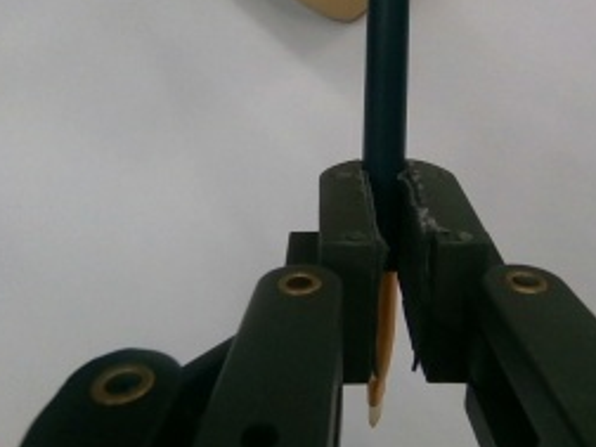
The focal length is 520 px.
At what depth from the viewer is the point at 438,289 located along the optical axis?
7.9 centimetres

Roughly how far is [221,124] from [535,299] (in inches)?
6.33

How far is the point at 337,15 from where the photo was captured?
0.694 ft

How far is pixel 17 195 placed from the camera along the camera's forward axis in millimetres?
208

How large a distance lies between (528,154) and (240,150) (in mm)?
111

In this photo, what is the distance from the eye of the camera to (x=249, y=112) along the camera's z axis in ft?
0.684

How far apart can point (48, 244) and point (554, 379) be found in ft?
0.618

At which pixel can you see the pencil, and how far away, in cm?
(386, 57), 9.6 cm

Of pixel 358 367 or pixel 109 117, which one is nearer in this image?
pixel 358 367

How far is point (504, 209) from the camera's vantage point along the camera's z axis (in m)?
0.183

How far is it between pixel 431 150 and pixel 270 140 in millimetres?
62

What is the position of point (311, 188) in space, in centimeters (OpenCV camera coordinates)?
(0.5, -1.3, 19.5)

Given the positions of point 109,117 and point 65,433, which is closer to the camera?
point 65,433

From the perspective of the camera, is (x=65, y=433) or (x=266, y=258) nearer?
(x=65, y=433)

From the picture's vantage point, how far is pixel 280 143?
0.202 m

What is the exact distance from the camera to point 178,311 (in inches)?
7.30

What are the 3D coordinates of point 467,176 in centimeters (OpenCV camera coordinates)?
(6.4, -1.8, 18.8)

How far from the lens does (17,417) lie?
0.180 m
